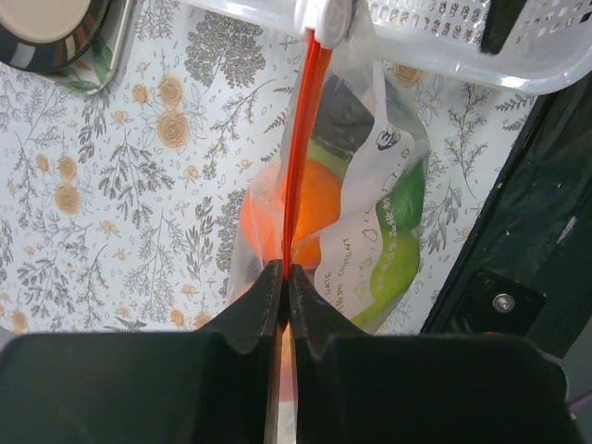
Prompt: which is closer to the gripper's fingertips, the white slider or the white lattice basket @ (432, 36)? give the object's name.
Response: white slider

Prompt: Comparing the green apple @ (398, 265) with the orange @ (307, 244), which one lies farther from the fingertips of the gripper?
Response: green apple

